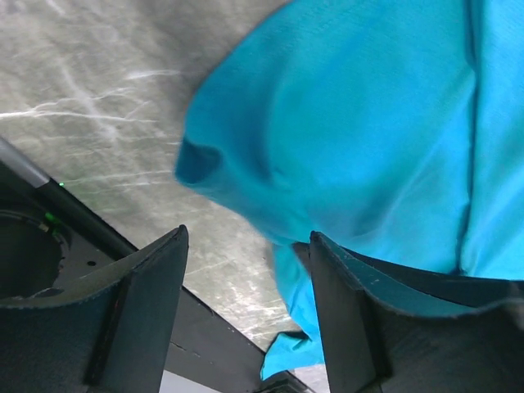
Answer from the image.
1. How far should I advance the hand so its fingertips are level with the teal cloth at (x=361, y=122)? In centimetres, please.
around 9.1 cm
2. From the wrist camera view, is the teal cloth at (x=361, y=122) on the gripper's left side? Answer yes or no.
no
